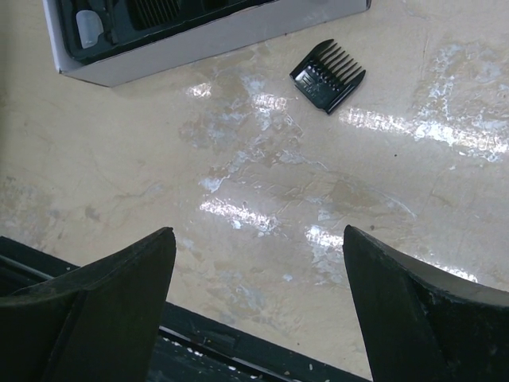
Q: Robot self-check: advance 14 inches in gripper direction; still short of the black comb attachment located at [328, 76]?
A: No
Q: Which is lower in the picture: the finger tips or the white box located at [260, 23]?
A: The finger tips
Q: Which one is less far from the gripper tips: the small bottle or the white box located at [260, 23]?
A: white box
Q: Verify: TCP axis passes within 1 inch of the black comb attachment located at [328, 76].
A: No
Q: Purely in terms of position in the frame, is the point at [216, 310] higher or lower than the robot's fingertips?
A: Lower
